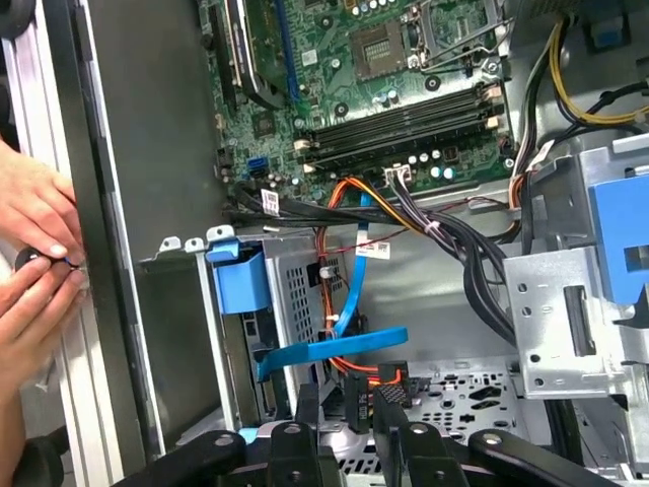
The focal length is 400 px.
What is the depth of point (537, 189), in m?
0.229
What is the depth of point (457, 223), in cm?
26.0
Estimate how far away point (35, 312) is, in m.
0.405
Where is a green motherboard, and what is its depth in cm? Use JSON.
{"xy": [366, 88], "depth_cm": 32.7}
